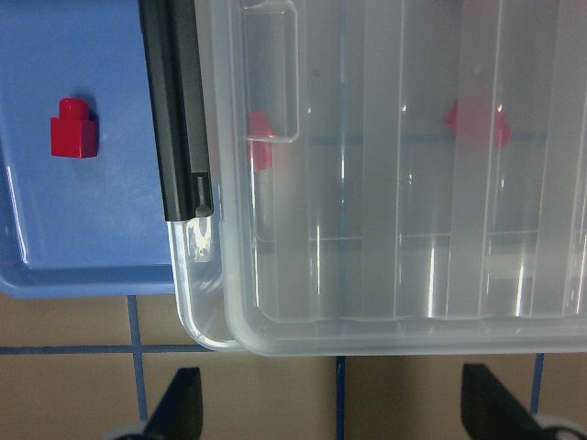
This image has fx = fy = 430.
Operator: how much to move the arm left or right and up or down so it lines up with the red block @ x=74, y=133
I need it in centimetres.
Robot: left: 23 / up: 11
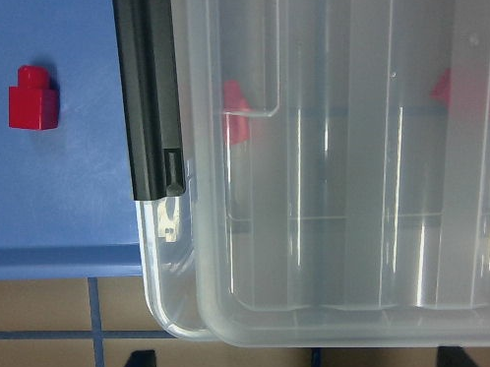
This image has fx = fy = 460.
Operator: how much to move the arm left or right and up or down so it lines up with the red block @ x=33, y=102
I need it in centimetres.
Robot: left: 22 / up: 11
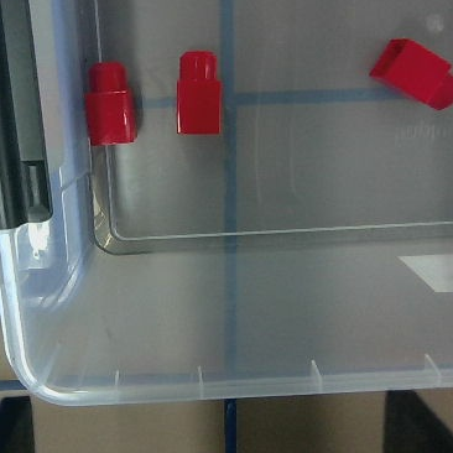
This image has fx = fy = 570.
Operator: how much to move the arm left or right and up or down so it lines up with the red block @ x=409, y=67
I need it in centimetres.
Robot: right: 16 / up: 12
